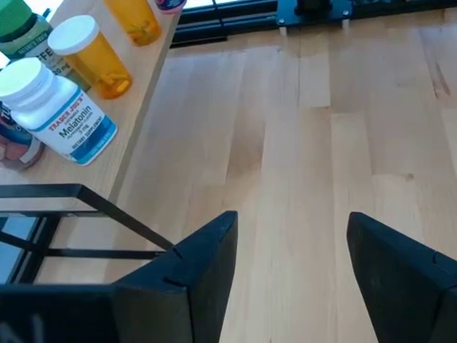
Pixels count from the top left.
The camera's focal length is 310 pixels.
To be aimed dead at the black frame rail at (36, 248), I should move in my camera view down.
Relative to my fingers, the orange bottle at (148, 30) is on my left.
Measured in the wrist cam image, the orange bottle at (148, 30)'s vertical distance from the end effector's aim line is eighty-nine millimetres up.
To reach the white cap at (71, 36), the hand has to go left.
To be in line with the black frame rail at (36, 248), the fingertips should slide three hundred six millimetres to the left.
In the wrist view, the vertical jog that puts the tool tip in line with the white cap at (71, 36) is seventy-seven millimetres up.
To be level with the black frame rail at (36, 248), the gripper must still advance two hundred thirty-eight millimetres.
